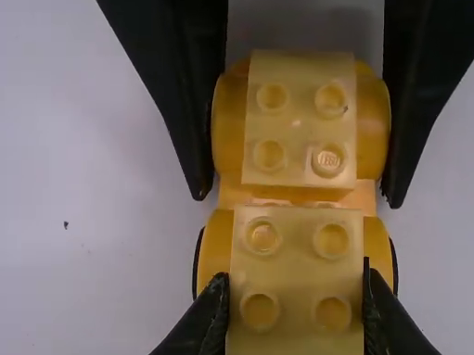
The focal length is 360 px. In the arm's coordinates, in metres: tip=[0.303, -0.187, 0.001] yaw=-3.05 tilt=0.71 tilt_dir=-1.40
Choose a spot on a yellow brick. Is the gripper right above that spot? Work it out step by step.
Yellow brick: pixel (297, 308)
Where the gripper would land: (290, 284)
Offset right in the image ≈ 0.004 m
Offset up in the image ≈ 0.000 m
Image right, in the arm's axes = (cos(yaw), sin(yaw)) = (cos(-3.05), sin(-3.05)) = (-0.996, -0.091)
Image up, in the arm's axes = (-sin(yaw), cos(yaw)) = (0.091, -0.996)
Move = offset right * image right + offset up * image up = 0.004 * (-0.996, -0.091) + 0.000 * (0.091, -0.996) = (-0.004, 0.000) m
Goal = tip + move = (0.303, -0.187) + (-0.004, 0.000) = (0.299, -0.187) m
Distance to move = sqrt((-0.004)^2 + 0.000^2) = 0.004 m
Lined up (within 0.02 m)? 0.004 < 0.02, so yes
